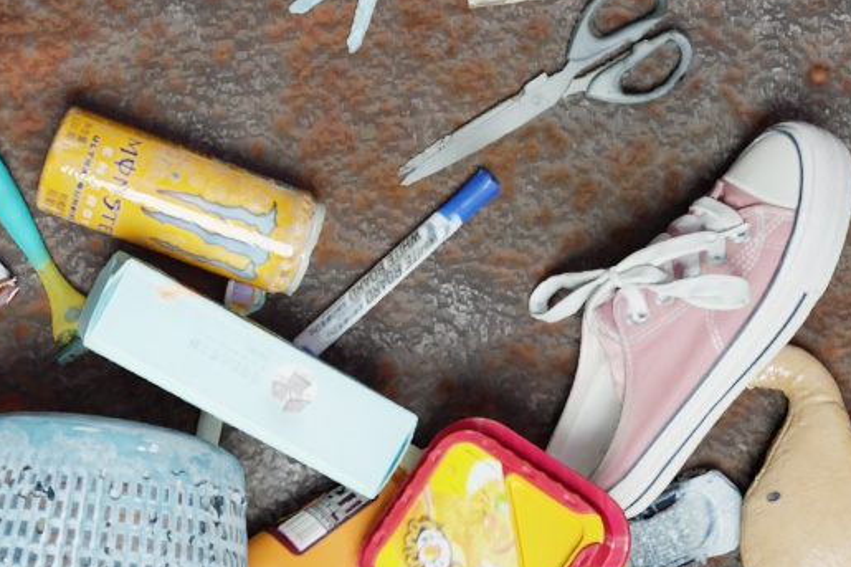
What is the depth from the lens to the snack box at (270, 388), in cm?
78.3
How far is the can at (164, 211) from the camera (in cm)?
80.2
